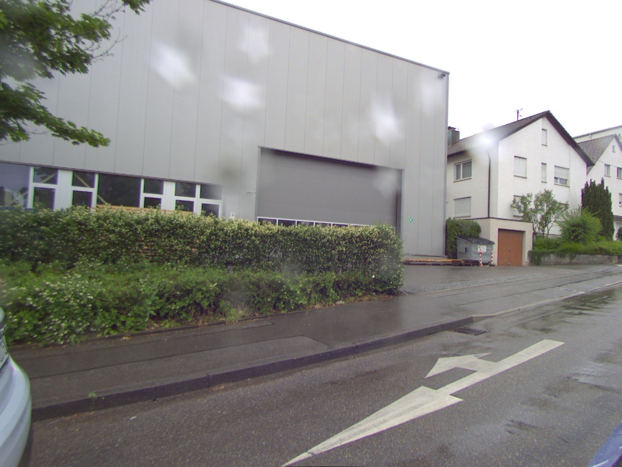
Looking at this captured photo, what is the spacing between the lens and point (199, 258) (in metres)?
7.79

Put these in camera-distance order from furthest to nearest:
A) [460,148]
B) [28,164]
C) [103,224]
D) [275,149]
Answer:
[460,148], [275,149], [28,164], [103,224]

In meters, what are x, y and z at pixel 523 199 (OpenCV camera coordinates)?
(15.08, -2.33, 26.87)

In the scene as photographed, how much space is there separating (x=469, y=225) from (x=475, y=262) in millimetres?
3060

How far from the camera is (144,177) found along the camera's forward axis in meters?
15.9

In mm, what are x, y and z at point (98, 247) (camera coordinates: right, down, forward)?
(-3842, 238, 7145)

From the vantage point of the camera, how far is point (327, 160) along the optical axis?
19.6 metres

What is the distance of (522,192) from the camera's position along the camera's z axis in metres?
26.8

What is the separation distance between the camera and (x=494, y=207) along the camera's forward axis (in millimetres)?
26346

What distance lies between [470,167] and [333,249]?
24.3 meters

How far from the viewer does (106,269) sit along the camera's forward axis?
693 cm

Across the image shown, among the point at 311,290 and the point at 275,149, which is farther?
the point at 275,149

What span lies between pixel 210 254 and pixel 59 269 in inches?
97.3

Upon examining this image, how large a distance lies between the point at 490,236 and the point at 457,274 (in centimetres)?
1001

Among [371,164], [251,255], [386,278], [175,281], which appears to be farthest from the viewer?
[371,164]

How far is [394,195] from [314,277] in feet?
47.3

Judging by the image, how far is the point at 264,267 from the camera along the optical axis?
7.94 m

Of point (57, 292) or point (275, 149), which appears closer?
point (57, 292)

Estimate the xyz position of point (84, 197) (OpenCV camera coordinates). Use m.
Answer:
(-10.33, -1.57, 18.07)

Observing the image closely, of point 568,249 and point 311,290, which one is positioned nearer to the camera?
point 311,290

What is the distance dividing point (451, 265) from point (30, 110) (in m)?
16.9

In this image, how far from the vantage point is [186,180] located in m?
16.5

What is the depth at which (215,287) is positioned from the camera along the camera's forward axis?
633 cm
